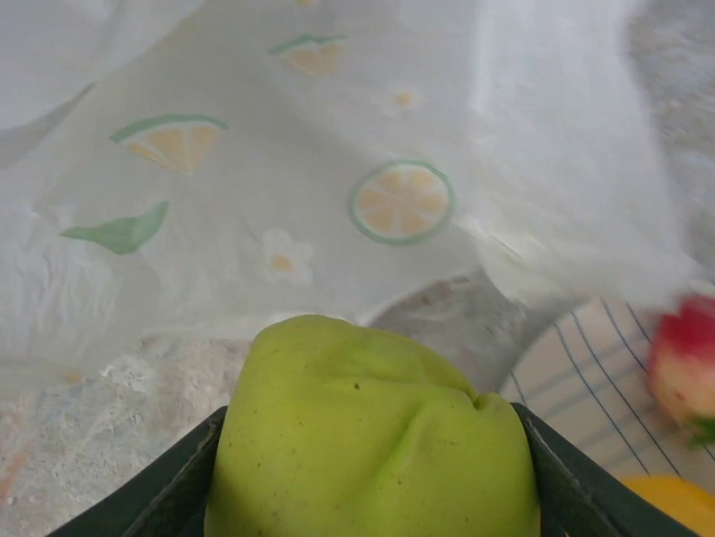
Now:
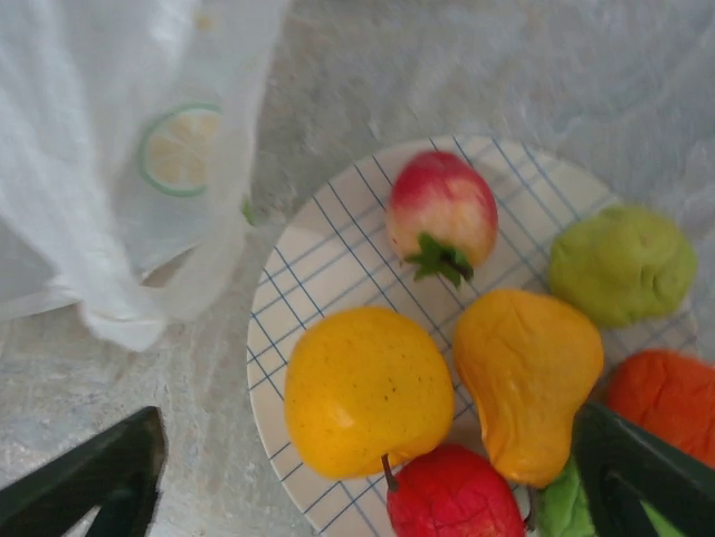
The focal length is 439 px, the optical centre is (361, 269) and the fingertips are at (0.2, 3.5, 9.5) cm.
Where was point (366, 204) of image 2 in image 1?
[609, 342]
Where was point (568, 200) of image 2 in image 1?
out of view
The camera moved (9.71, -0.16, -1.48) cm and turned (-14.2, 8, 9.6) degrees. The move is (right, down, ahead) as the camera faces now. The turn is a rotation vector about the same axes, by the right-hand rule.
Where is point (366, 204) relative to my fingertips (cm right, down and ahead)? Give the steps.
In image 1: (609, 342)
Lens distortion: small
With the camera's turn undone = (609, 342) rotated by (14.2, -8, -9.6) degrees = (533, 197)
Shift in x = 533 − 366 = 167 px
Pixels from centre = 533 − 361 = 172 px
Depth = (focal length × move right − pixels from centre × move ahead) / shift = (439 × 9.71 − 172 × (-1.48)) / 167 = (4262.69 − (-254.56)) / 167 = 4517.25 / 167 = 27.0 cm
Right of the camera = (x − centre x) × depth / focal length = (366 − 361) × 27.0 / 439 = 0.3 cm
Down from the camera = (y − centre y) × depth / focal length = (204 − 269) × 27.0 / 439 = -4.0 cm
Offset = (right, down, depth) − fingertips = (0.3, -4.0, 27.0) − (0.2, 3.5, 9.5) = (0.1, -7.5, 17.5) cm
Between the fingers? no
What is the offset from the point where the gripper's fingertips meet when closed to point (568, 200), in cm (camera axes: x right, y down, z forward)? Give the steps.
In image 1: out of view, so can't triangulate
Estimated depth ≈ 26.7 cm
Right of the camera = (x − centre x) × depth / focal length = (568 − 361) × 26.7 / 439 = 12.6 cm
Down from the camera = (y − centre y) × depth / focal length = (200 − 269) × 26.7 / 439 = -4.2 cm
Offset = (right, down, depth) − fingertips = (12.6, -4.2, 26.7) − (0.2, 3.5, 9.5) = (12.4, -7.7, 17.2) cm
Between the fingers? no
